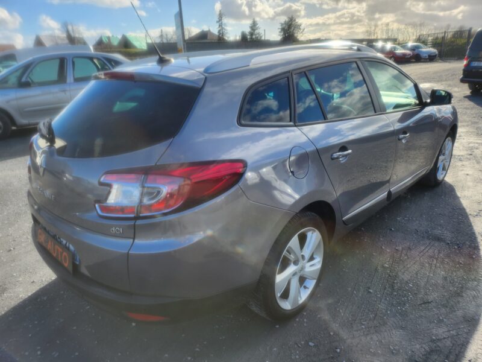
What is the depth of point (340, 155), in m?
1.94
